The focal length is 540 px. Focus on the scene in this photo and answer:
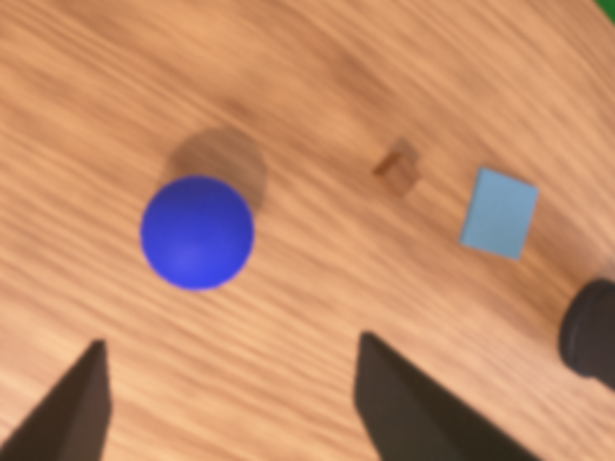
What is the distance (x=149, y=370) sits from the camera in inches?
13.61

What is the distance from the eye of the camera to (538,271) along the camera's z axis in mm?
416

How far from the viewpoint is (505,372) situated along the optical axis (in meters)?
0.428

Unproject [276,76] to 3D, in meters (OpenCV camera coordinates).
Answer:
(-0.017, -0.098, 0.331)

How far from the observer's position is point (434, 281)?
0.390 meters

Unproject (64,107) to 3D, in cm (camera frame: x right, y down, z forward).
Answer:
(-14.6, -7.8, 29.9)

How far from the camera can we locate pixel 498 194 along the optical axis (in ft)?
1.255

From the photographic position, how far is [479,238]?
15.17 inches

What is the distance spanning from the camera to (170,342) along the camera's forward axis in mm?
346

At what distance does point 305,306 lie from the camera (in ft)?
1.200
